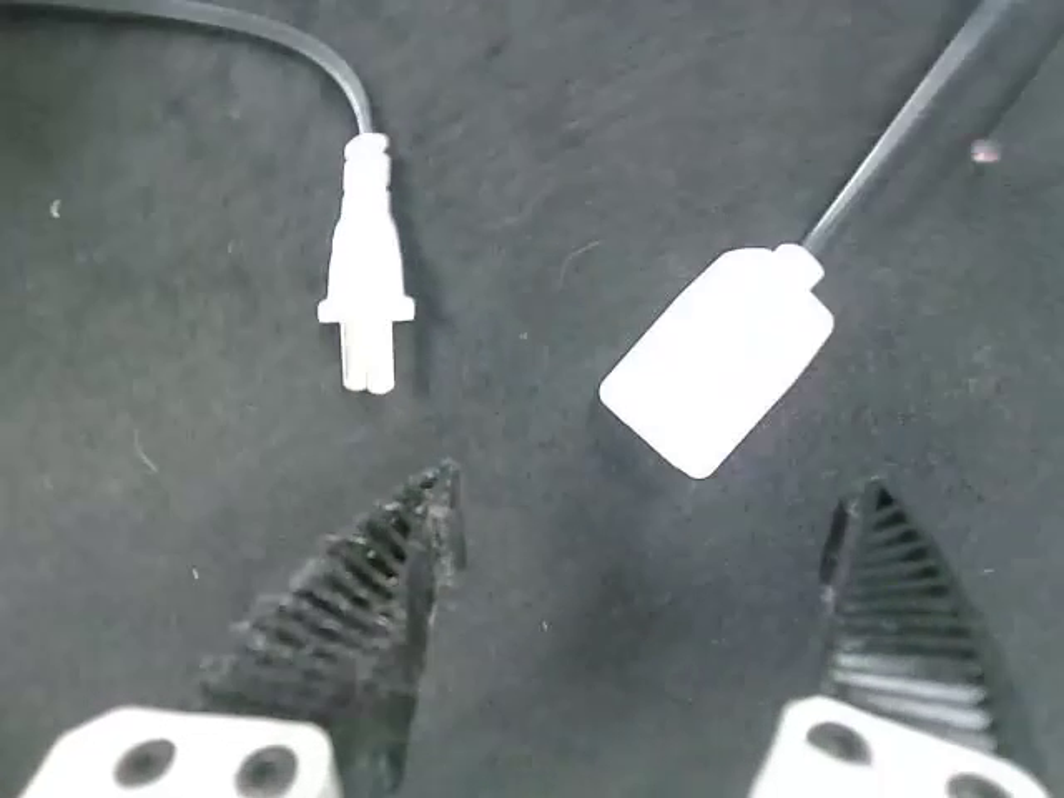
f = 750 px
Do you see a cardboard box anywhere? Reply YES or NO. NO
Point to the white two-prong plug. (368, 283)
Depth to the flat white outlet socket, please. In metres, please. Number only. 0.175
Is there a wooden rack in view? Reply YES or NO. NO
